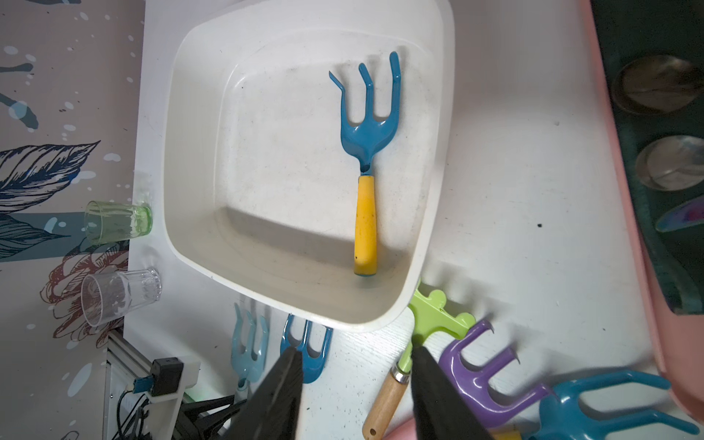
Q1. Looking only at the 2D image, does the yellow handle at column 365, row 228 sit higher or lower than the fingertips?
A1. Higher

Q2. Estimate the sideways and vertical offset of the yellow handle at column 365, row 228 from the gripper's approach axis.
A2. Right by 1.1 centimetres, down by 4.0 centimetres

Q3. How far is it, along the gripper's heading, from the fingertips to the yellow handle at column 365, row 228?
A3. 17.0 centimetres

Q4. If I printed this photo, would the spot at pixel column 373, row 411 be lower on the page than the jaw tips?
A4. Yes

